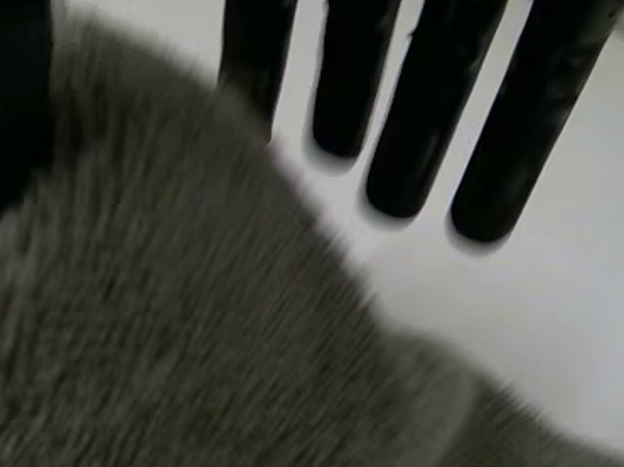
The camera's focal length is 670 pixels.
The picture puts the point at column 360, row 231 at a depth of 44 cm.
The point at column 494, row 71 sits 55 cm from the camera.
The point at column 618, row 81 is farther from the camera than the point at column 434, row 221 by 11 cm.
The scene depth at the point at column 611, row 53 is 59 cm.
